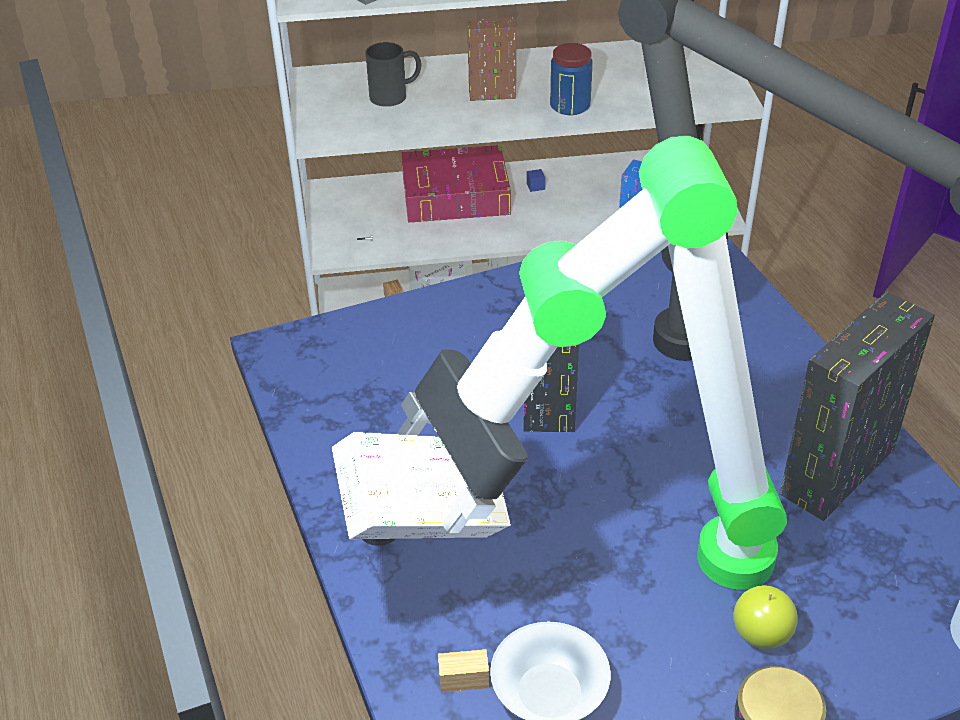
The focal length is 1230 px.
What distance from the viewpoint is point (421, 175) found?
8.186ft

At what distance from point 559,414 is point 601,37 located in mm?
2216

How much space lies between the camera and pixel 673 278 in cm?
156.6

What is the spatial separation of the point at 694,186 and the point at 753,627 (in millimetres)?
508

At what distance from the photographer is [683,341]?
1595 mm

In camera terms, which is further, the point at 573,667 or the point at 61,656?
the point at 61,656

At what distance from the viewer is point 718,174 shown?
994 mm

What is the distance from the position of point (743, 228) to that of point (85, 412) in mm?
1370

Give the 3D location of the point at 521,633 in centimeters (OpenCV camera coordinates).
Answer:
(4.3, 28.1, 126.7)

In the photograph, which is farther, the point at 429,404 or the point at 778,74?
the point at 778,74

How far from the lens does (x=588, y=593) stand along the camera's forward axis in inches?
52.90

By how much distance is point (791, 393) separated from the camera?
156.9 cm

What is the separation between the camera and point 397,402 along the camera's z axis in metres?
1.569

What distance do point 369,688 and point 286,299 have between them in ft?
5.203

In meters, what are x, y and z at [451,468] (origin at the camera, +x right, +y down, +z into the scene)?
(-0.028, 0.108, 1.225)

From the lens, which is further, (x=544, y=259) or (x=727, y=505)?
(x=727, y=505)

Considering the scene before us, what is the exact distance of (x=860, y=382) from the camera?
127.2 cm

